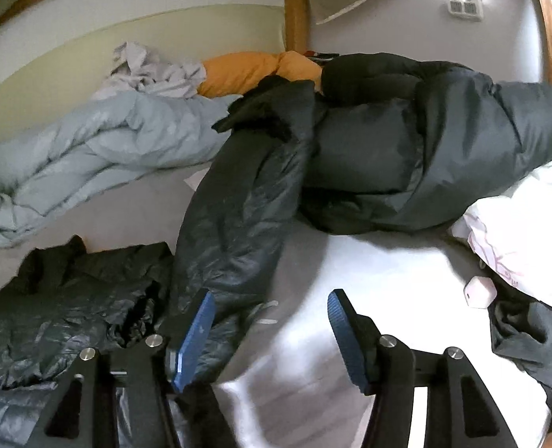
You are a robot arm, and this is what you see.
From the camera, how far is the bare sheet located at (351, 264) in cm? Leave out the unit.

29.3

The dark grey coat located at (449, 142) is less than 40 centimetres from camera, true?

yes

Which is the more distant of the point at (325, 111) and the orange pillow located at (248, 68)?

orange pillow located at (248, 68)

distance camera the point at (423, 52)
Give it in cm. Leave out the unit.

44.5

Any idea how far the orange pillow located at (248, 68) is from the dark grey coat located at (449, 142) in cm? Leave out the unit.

73.6

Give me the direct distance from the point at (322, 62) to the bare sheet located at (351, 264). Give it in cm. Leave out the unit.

77.7

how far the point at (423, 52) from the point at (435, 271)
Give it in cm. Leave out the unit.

60.0

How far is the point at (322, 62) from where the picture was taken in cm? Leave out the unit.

72.7

